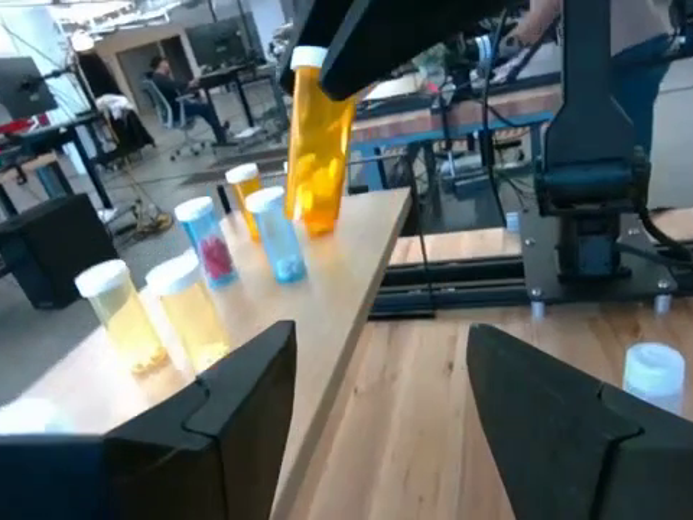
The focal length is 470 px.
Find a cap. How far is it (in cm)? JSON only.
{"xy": [106, 275], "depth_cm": 24.7}
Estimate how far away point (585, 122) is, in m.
0.388
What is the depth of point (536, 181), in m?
0.426
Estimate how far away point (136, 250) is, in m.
3.278
